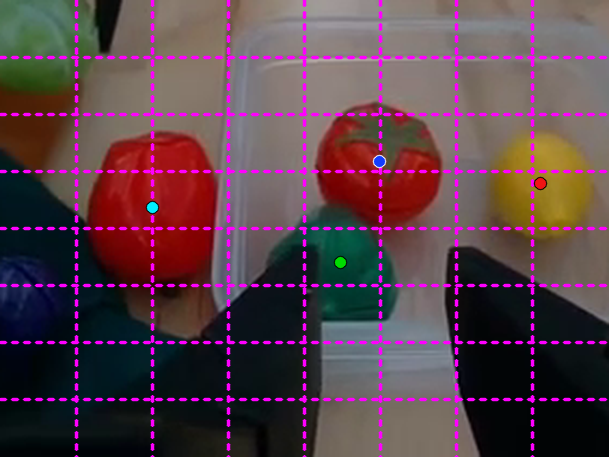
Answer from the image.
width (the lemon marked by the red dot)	1.7 inches
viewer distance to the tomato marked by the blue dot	11.1 inches
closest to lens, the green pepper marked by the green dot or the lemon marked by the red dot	the green pepper
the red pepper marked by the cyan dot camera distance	10.5 inches
